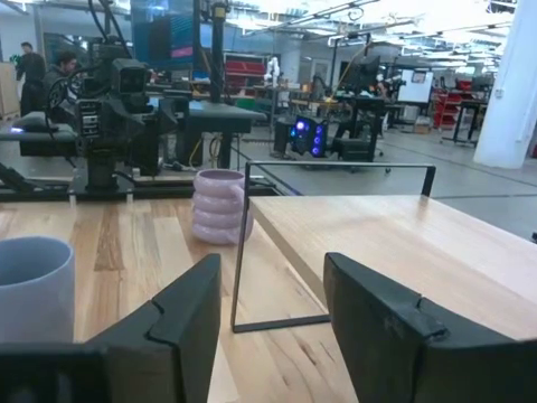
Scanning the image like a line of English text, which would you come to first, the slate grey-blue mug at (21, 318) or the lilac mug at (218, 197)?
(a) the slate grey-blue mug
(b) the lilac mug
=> a
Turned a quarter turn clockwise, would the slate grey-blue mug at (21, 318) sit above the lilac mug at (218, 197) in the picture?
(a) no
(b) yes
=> b
